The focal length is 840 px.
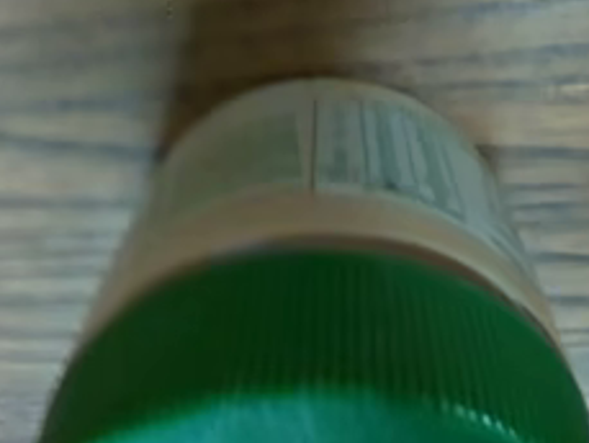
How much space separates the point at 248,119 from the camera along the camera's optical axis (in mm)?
131

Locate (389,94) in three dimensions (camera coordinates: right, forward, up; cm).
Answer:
(1.7, 14.4, 2.2)

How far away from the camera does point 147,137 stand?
15.3 cm

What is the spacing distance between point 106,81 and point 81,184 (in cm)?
2.1

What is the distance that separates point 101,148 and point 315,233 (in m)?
0.076

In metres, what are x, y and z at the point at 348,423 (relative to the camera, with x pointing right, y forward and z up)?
(0.005, 0.071, -0.017)

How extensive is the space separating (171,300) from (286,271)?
0.012 meters

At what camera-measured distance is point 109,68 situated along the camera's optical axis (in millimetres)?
148

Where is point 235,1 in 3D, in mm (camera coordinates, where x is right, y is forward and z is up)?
(-10, 141, 38)

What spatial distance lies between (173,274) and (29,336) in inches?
3.72

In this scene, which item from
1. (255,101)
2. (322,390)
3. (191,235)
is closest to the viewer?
(322,390)

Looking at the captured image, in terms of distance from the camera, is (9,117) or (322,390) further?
(9,117)

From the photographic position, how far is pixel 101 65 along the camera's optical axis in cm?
14.7

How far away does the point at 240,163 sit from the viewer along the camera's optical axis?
11.3 cm

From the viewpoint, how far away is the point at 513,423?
0.237ft

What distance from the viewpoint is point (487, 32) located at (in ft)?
0.463

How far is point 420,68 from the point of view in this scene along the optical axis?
0.145 m

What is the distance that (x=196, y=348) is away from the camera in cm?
7.8

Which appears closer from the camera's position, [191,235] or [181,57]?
[191,235]

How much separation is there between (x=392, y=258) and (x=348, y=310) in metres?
0.010

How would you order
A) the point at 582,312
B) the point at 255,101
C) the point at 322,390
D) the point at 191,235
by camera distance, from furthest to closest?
the point at 582,312
the point at 255,101
the point at 191,235
the point at 322,390
